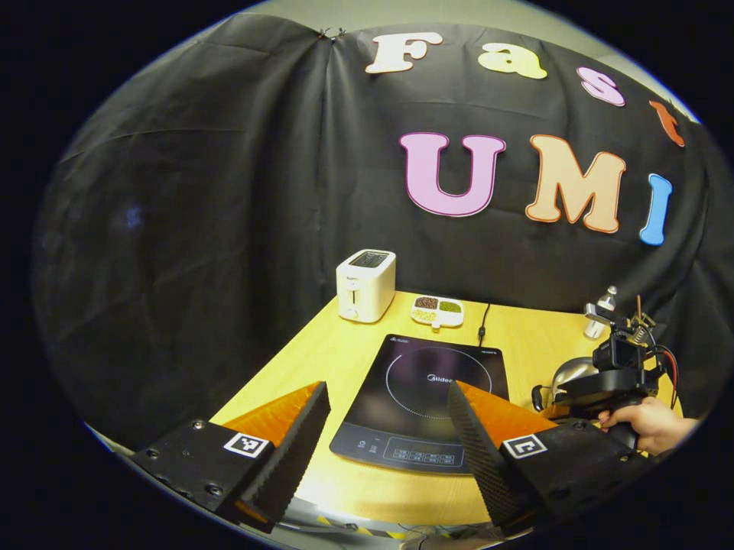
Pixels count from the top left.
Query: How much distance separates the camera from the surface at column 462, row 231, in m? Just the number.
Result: 0.685
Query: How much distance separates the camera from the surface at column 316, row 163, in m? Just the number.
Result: 0.779
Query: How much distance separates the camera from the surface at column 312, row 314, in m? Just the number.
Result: 0.949
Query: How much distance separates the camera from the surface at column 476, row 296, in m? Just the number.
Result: 0.741
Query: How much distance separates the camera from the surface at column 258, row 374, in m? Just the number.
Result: 0.441
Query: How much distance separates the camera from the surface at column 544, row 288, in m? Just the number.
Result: 0.635
